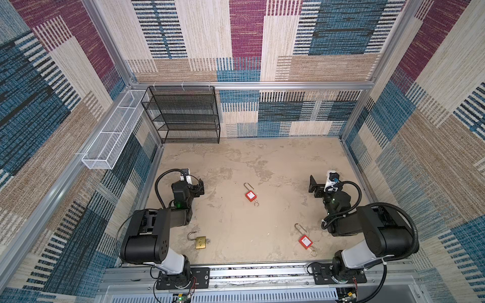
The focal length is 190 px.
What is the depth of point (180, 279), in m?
0.68
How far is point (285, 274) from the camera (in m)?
0.76
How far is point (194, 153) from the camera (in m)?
1.17
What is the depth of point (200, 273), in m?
0.75
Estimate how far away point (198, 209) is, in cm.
93.1
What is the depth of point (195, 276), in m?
0.74
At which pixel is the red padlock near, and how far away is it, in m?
(305, 241), 0.815 m
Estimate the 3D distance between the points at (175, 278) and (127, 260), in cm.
30.5
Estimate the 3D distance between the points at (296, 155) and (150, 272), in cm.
90.7
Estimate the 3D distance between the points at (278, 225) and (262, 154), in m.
0.43
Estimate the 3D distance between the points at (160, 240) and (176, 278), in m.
0.33
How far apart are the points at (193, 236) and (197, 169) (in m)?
0.37
